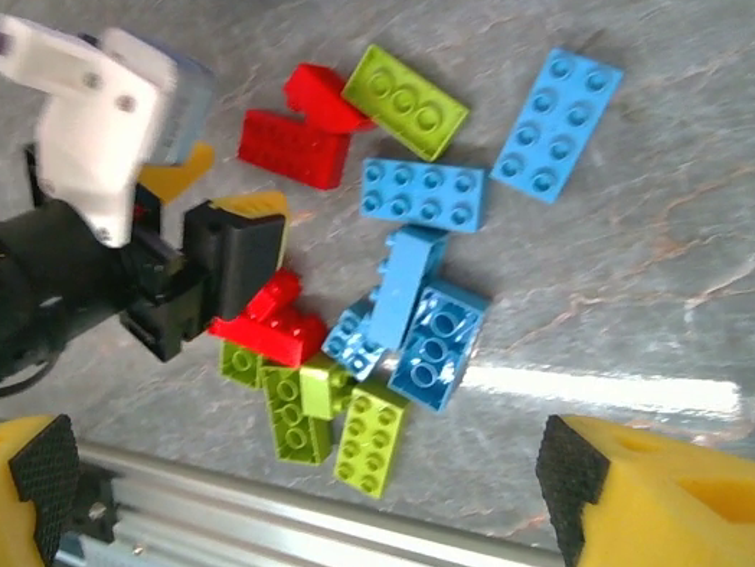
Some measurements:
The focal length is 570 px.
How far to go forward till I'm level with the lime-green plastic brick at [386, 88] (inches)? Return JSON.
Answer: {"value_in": 9.2}
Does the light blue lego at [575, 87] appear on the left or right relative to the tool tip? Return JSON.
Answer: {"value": "right"}
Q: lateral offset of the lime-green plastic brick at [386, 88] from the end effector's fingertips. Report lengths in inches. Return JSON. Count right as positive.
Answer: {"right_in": 1.7}
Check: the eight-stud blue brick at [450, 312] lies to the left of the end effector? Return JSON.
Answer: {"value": false}
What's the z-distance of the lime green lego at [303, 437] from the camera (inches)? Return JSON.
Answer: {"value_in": 13.8}
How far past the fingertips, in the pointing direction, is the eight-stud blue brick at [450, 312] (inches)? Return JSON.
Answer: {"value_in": 6.9}
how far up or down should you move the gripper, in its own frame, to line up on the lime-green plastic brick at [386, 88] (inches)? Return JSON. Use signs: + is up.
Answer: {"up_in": 0.3}
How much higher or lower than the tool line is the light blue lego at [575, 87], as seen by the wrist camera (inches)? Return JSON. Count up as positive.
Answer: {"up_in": 0.8}
